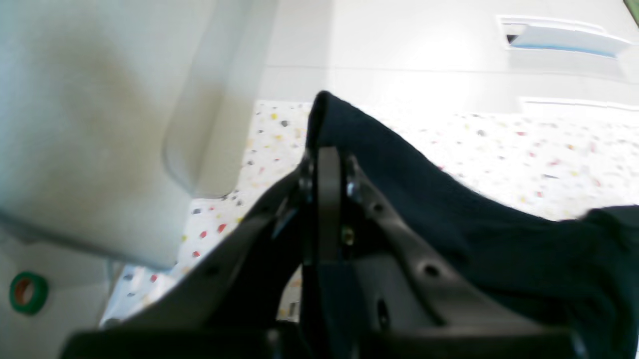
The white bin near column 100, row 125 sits 8.6 inches from the camera.
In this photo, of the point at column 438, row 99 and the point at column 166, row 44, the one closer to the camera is the point at column 166, row 44.
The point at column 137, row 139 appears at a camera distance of 10.3 inches.
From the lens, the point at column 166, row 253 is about 12.6 inches away.
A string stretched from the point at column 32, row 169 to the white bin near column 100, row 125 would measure 2.5 inches.
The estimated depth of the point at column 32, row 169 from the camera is 6.6 inches.
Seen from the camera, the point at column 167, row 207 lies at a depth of 12.5 inches.
